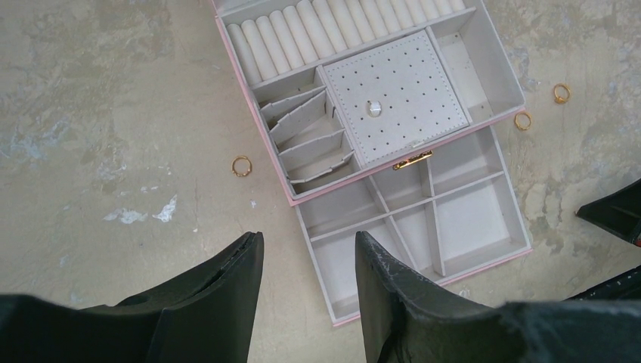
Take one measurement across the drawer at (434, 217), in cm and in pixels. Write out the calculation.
True size ≈ 22.1 cm
Edge pixels: (313, 264), (512, 188)
Size in the image = √((512 − 313)² + (264 − 188)²) = 213 px
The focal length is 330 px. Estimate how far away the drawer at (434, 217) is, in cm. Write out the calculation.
Depth = focal length × true size ÷ size in the image = 330 × 22.1 ÷ 213 = 34.2 cm
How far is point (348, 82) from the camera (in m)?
0.281
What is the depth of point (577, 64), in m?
0.387
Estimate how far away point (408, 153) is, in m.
0.272
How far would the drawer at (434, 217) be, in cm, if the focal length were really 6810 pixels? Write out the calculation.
Depth = focal length × true size ÷ size in the image = 6810 × 22.1 ÷ 213 = 706.6 cm
